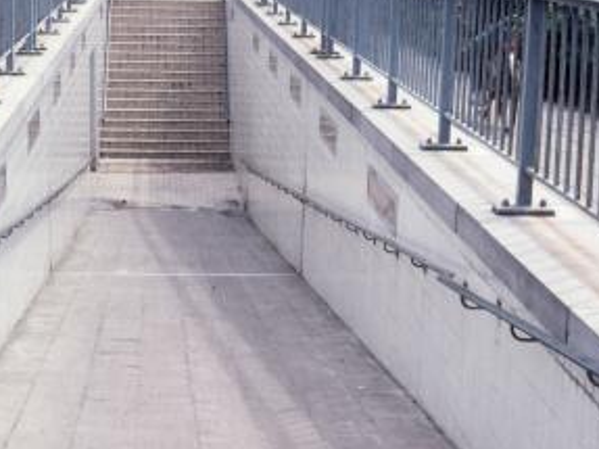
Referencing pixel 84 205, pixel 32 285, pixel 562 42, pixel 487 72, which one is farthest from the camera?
pixel 84 205

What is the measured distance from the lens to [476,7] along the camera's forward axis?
8.26 metres

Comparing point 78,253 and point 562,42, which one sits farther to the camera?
point 78,253

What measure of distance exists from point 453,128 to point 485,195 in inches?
62.1

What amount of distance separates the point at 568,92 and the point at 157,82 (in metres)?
17.4

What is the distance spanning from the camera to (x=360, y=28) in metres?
12.1

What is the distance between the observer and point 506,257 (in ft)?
20.1

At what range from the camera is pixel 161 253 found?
14.3 metres

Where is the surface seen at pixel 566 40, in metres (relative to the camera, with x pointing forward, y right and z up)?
(6.81, 1.15, 0.79)

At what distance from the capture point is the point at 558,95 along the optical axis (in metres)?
6.64

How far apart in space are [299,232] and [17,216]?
13.0 ft

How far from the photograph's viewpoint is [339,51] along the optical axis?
14.1 m

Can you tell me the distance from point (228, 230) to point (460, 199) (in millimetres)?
9700

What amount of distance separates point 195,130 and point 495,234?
1634 cm

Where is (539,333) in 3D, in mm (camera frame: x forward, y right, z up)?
(5353, 818, -372)

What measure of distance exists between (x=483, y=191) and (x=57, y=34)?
935cm

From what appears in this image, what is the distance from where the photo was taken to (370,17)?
11686 mm

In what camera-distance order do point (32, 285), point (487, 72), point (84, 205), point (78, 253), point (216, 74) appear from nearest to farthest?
point (487, 72)
point (32, 285)
point (78, 253)
point (84, 205)
point (216, 74)

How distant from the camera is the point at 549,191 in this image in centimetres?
691

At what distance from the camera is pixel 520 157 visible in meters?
6.97

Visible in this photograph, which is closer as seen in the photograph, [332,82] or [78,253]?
[332,82]

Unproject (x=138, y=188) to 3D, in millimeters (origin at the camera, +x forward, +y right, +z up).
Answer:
(19674, -2054, 456)

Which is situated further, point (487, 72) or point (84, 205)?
point (84, 205)
